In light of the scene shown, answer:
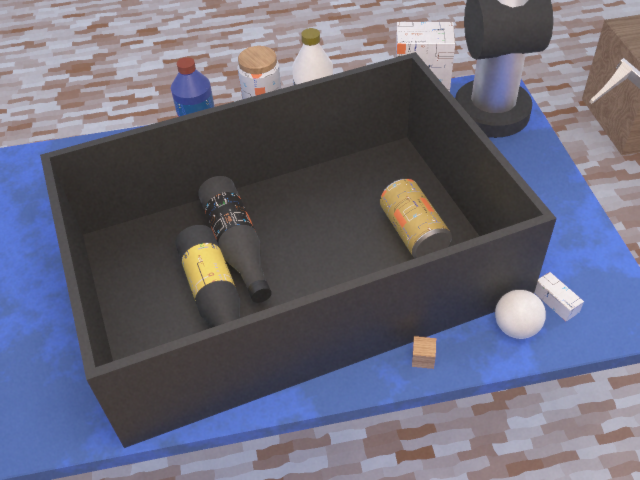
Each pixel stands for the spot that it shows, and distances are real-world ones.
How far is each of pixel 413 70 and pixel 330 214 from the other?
0.269 metres

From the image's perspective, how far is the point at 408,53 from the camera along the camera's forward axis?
1.203 metres

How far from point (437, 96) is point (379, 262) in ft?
0.890

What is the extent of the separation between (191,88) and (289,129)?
0.615 feet

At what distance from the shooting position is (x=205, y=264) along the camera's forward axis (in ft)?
3.401

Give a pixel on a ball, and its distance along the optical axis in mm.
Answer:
(520,314), 962 mm

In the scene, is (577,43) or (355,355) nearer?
(355,355)

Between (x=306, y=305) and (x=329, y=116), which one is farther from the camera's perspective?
(x=329, y=116)

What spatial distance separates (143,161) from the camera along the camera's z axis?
1.108m

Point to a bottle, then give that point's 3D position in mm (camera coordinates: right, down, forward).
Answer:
[208,275], at (-157, 50, 1023)

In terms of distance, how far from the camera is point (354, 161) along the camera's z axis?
4.111ft

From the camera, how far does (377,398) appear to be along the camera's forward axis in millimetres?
956

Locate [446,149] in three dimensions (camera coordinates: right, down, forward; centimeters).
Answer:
(20.0, -14.3, 114.7)

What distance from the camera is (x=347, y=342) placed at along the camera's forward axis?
3.104ft

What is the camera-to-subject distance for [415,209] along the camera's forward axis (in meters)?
1.083

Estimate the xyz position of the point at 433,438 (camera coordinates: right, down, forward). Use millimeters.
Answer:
(267, 468, 1711)

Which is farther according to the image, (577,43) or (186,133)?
(577,43)

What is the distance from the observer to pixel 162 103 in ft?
8.493
